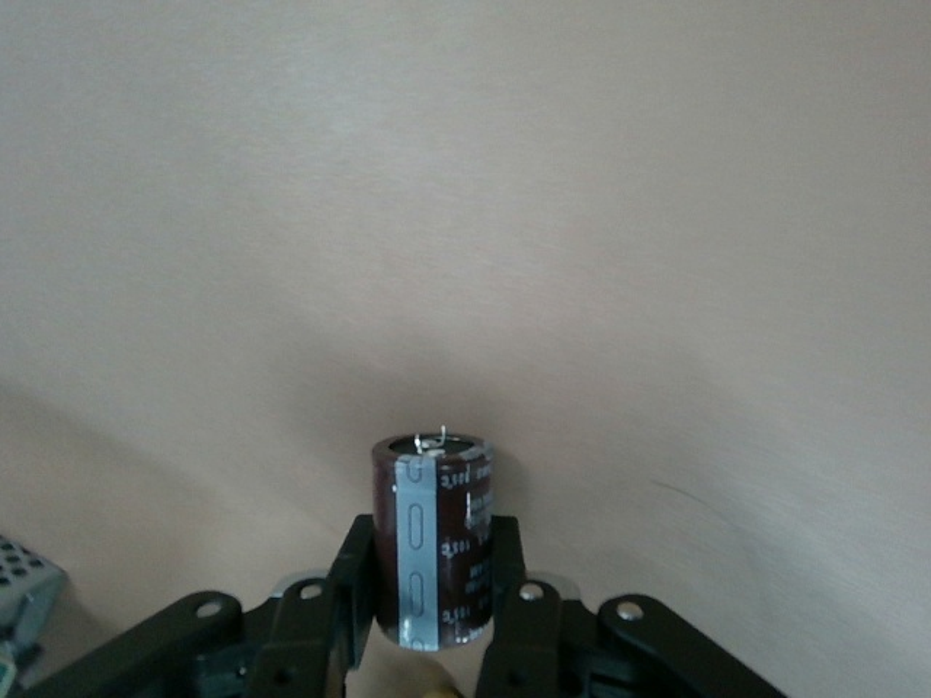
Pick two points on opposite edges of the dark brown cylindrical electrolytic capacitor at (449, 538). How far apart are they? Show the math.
Actual span ≈ 2.7 cm
Opposite edges: (376, 540), (489, 538)
Span in the image = √((489 − 376)² + (540 − 538)²) = 113 px
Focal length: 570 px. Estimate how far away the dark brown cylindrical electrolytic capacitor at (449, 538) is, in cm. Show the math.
Depth = focal length × actual span / span in the image = 570 × 2.7 / 113 = 13.6 cm
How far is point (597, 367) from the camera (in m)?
0.166
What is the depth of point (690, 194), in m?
0.161
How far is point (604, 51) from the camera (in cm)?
15.9
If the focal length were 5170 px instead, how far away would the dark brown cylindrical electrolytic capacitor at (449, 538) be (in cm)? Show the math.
Depth = focal length × actual span / span in the image = 5170 × 2.7 / 113 = 123.5 cm
